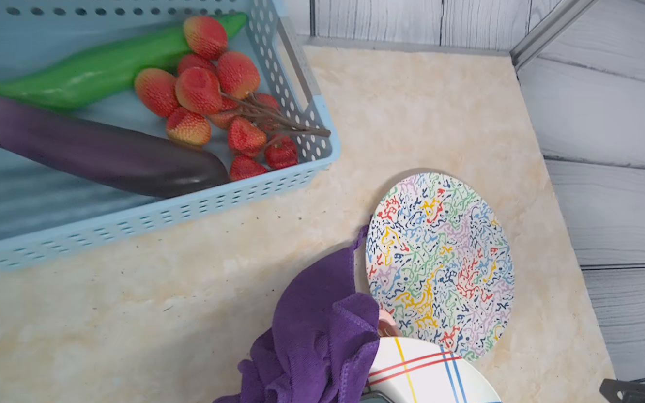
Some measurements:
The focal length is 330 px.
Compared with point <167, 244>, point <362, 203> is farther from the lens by 3.2 inches.
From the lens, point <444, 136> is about 19.6 inches away.
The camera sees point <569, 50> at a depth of 21.9 inches.
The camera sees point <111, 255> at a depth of 12.6 inches.
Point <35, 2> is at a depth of 12.9 inches.
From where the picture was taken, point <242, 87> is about 13.7 inches away.
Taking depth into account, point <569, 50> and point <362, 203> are 19.4 inches apart.
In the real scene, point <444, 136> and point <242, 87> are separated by 12.0 inches, point to point.
